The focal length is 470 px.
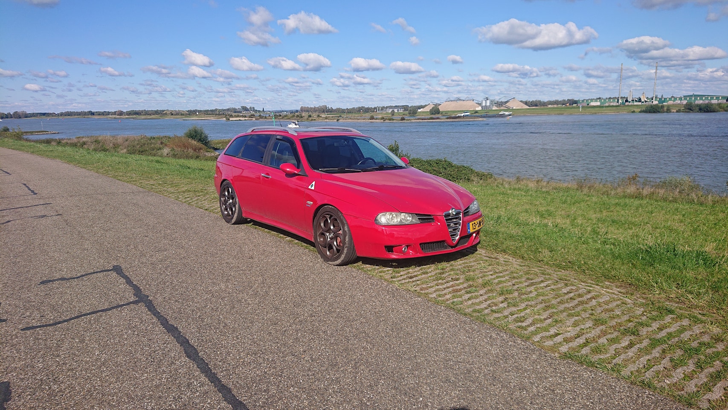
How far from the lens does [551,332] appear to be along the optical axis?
3936 millimetres

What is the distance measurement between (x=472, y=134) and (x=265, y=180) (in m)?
74.0

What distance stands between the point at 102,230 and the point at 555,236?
7.44 m

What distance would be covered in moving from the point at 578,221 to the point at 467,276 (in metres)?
5.16

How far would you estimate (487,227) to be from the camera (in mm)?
8055

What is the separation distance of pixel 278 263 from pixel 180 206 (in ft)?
16.5

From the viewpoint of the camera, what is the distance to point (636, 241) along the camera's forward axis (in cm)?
734

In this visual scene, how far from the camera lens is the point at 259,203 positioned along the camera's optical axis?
7.38 meters

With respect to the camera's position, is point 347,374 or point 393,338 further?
point 393,338

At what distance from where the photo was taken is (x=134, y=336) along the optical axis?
388cm

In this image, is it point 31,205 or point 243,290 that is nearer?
point 243,290

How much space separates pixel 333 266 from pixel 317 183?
111 cm

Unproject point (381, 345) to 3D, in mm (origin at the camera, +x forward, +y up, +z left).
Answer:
(3695, -1111, -142)

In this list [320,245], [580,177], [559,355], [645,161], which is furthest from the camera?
[645,161]

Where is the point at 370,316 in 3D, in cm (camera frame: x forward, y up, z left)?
(427, -102, -6)

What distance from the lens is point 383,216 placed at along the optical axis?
535cm

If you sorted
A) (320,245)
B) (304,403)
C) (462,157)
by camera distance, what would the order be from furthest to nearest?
1. (462,157)
2. (320,245)
3. (304,403)

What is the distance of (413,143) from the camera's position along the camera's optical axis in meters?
56.9

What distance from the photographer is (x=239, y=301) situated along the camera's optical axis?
4664 millimetres

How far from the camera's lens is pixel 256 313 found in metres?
4.36

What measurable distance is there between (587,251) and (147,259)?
596cm

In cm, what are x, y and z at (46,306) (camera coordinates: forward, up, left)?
(457, -99, 311)

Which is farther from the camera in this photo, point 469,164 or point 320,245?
point 469,164
